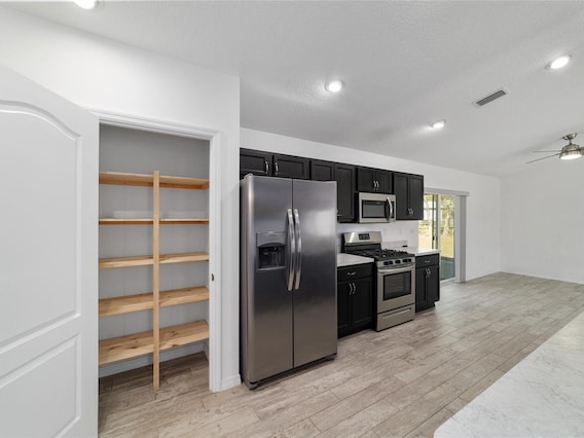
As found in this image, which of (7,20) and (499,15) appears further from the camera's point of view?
(499,15)

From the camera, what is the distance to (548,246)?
5752 mm

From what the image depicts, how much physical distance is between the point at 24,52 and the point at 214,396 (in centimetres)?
281

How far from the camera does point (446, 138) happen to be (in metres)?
3.88

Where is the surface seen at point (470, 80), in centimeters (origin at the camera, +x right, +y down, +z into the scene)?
(191, -148, 254)

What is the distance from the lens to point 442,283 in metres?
5.54

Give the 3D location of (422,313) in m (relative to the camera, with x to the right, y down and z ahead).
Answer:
(2.11, 1.52, 3.86)

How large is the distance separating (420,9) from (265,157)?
182 centimetres

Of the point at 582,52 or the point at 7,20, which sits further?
the point at 582,52

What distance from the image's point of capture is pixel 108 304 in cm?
213

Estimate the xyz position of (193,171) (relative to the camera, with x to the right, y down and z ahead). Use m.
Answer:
(-1.08, -0.53, 2.68)

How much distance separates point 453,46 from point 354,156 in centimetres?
213

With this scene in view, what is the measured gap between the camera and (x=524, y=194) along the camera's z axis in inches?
239

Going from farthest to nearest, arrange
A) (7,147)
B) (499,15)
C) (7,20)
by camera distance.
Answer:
(499,15)
(7,20)
(7,147)

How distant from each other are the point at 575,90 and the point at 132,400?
228 inches

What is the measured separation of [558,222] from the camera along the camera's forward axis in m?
5.60

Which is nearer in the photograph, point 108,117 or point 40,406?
point 40,406

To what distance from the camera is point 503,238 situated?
6.50 m

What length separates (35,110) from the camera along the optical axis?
1260 mm

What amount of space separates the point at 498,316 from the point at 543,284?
2984 millimetres

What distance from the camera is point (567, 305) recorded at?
160 inches

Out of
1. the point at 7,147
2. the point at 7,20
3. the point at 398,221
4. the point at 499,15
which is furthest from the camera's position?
the point at 398,221

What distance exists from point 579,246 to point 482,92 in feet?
17.9
